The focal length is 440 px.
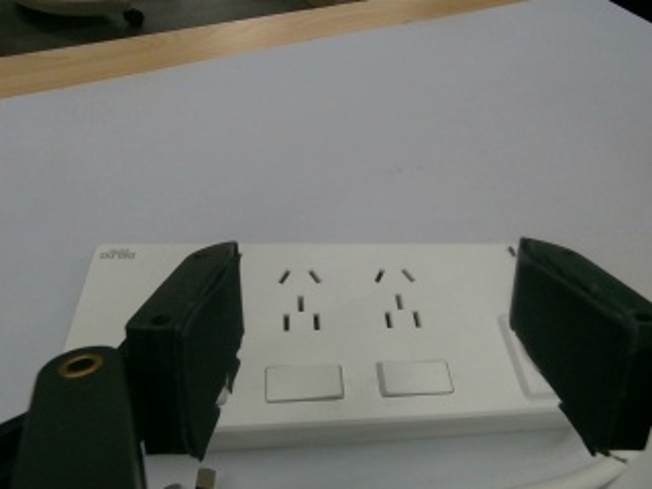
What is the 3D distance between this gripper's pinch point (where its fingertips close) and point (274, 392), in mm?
78

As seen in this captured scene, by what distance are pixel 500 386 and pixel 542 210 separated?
14.7 centimetres

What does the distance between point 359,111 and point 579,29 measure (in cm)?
31.0

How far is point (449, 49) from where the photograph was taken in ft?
1.33

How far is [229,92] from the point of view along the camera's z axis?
12.99 inches

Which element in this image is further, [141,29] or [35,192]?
[141,29]

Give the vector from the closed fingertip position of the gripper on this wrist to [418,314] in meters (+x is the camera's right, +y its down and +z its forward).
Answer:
(0.030, 0.023, 0.081)

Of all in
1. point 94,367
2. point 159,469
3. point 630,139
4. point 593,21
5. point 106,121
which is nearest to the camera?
point 94,367

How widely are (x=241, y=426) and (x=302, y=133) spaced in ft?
0.67

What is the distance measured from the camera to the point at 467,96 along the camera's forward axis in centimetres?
35.7

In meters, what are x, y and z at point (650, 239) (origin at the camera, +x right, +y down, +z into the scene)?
(0.204, -0.003, 0.272)

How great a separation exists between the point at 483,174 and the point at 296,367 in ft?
0.64

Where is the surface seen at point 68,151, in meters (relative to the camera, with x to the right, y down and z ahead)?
(-0.160, -0.057, 0.275)

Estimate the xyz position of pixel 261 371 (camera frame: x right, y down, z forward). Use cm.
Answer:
(-2.5, 4.9, 17.2)

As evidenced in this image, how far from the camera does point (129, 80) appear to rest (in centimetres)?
32.8

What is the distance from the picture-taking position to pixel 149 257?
7.88 inches

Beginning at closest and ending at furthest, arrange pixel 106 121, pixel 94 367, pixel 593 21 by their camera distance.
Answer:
pixel 94 367
pixel 106 121
pixel 593 21

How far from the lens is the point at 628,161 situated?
1.054ft

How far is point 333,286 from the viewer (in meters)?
0.20

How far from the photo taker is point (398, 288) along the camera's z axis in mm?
202

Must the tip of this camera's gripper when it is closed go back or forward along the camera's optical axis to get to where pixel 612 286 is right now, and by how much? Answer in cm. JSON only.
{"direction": "back", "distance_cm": 3.5}

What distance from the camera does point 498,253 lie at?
22.2 centimetres

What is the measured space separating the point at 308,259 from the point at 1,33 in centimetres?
185.4

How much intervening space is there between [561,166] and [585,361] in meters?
0.27

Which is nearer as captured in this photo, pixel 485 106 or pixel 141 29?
pixel 485 106

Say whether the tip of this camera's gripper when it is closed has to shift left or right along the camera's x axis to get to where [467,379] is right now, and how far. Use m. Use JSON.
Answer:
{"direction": "right", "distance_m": 0.046}

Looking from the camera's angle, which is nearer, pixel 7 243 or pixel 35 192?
pixel 7 243
